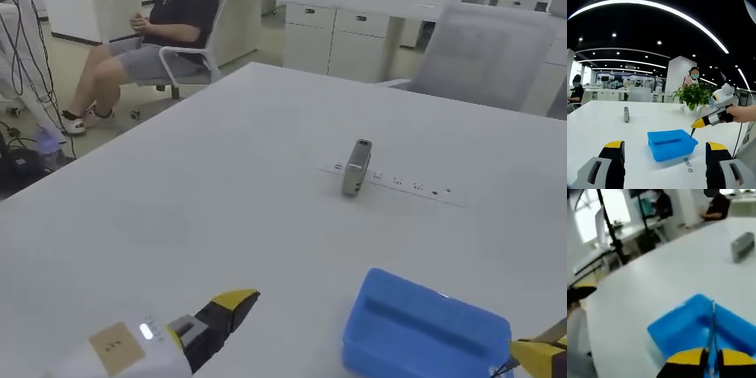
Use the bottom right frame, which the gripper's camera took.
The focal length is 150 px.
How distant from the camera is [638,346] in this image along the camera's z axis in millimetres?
294

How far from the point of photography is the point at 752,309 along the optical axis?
25.2cm

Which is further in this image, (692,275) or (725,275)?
(692,275)

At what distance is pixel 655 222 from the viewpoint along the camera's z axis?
218.2 centimetres

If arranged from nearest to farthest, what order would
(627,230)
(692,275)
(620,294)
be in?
(692,275)
(620,294)
(627,230)

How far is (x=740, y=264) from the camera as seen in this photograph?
1.324 feet

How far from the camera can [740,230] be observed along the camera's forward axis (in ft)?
2.203

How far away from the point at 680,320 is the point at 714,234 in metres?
0.622

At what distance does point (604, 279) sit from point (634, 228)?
2134 millimetres

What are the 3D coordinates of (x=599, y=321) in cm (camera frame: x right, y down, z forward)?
(-20.5, 11.6, 43.4)

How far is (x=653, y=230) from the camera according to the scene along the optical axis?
2.258 m

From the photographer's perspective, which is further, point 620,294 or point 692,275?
point 620,294

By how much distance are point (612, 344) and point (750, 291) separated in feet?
1.165

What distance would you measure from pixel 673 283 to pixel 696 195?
362.4 cm

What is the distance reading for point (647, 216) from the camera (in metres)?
1.845

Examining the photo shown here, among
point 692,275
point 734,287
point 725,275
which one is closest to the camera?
point 734,287

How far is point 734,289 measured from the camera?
0.324m

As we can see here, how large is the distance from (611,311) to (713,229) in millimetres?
753

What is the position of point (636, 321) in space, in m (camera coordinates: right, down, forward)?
(-0.068, 0.094, 0.369)

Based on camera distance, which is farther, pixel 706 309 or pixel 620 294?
pixel 620 294

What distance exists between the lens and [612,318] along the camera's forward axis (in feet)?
1.384

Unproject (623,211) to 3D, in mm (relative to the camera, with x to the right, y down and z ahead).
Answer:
(-1205, -1957, 3798)

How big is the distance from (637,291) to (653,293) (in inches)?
3.12
